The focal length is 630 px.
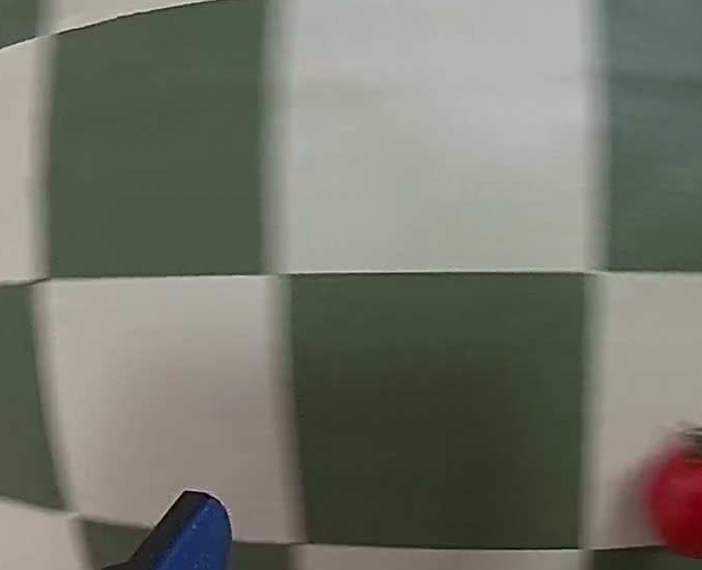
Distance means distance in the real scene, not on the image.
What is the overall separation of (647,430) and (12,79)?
21.0cm

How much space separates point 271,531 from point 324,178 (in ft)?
0.311

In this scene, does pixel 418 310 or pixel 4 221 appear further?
pixel 4 221

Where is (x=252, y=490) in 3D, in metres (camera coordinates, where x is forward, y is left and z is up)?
(0.164, 0.028, -0.055)

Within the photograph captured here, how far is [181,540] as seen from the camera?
0.097 metres

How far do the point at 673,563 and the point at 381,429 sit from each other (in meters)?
0.087

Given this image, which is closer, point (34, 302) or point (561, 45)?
point (561, 45)

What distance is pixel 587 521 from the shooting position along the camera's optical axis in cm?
14.5

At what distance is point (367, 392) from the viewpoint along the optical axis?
0.506 ft

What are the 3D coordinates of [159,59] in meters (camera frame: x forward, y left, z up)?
(0.160, 0.054, 0.061)

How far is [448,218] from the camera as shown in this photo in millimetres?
146

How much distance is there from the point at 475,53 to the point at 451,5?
0.046 feet

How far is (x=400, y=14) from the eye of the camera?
14.5cm

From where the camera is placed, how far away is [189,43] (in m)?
0.158

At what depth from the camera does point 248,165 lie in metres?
0.156

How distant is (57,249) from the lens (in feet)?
0.563

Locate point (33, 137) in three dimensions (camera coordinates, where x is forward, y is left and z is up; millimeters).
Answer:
(171, 98, 44)

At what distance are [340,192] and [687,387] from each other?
3.84 inches

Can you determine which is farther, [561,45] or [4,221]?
[4,221]

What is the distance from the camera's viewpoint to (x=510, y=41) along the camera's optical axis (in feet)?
0.459

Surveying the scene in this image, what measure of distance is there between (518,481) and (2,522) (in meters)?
0.176
